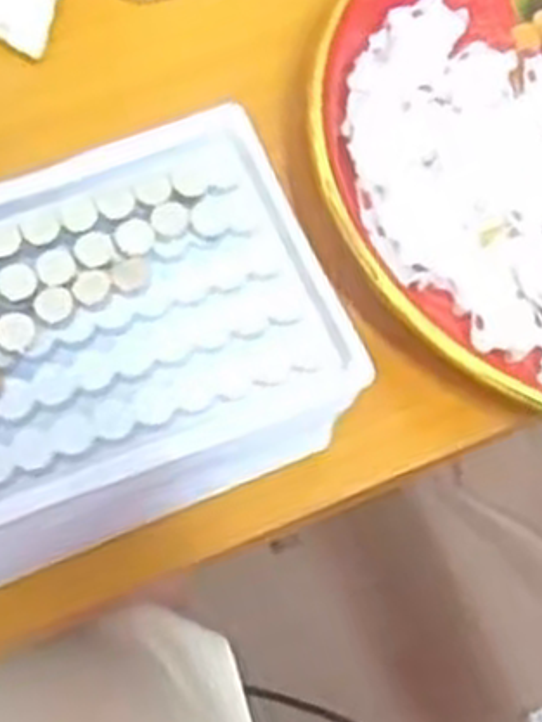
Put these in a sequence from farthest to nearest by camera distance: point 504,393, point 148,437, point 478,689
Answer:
point 478,689 → point 504,393 → point 148,437

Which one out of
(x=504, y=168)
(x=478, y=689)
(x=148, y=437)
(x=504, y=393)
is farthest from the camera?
(x=478, y=689)

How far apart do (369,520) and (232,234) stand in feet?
1.873

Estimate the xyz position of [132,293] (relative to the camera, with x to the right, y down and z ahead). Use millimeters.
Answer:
(-39, -19, 376)

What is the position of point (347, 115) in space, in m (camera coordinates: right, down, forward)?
(0.026, -0.084, 0.464)

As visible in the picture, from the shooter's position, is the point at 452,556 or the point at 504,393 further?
the point at 452,556

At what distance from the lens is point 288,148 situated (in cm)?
47.4

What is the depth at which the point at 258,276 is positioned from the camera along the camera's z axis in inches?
15.25

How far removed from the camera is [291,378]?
0.375 meters

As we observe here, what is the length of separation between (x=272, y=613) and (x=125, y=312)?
0.557 metres

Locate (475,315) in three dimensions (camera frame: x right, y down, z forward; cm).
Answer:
(6.5, -1.4, 44.2)

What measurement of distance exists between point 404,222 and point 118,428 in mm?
141

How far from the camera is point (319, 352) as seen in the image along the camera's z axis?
0.378 meters

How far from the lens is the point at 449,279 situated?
44.8 cm

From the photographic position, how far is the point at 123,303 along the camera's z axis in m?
0.376

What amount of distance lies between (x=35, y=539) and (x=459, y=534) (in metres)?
0.609

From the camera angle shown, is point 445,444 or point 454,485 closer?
point 445,444

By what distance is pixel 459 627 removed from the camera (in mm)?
922

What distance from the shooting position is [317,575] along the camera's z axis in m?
0.918

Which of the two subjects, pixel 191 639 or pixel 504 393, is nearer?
pixel 504 393

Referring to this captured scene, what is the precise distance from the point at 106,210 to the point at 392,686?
59.0cm

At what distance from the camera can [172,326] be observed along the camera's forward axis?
378 mm

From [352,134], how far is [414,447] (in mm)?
108
